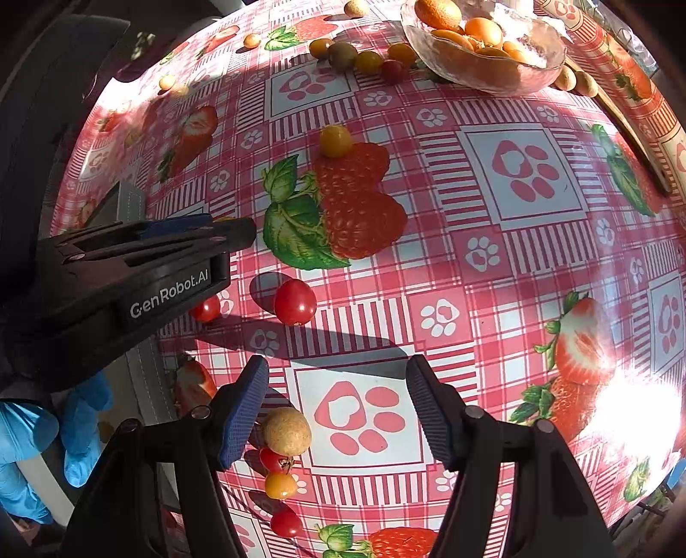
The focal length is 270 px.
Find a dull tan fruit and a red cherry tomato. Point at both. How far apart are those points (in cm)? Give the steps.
Dull tan fruit: at (287, 431), depth ≈ 11.8 cm
Red cherry tomato: at (294, 301), depth ≈ 12.9 cm
Difference across the image ≈ 6.5 cm
Depth difference = 12.9 − 11.8 = 1.1 cm
Total distance = √(difference across the image² + depth difference²) = √(6.5² + 1.1²) = 6.6 cm
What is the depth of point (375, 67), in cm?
14.2
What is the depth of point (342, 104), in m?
0.156
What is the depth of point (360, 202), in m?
0.144
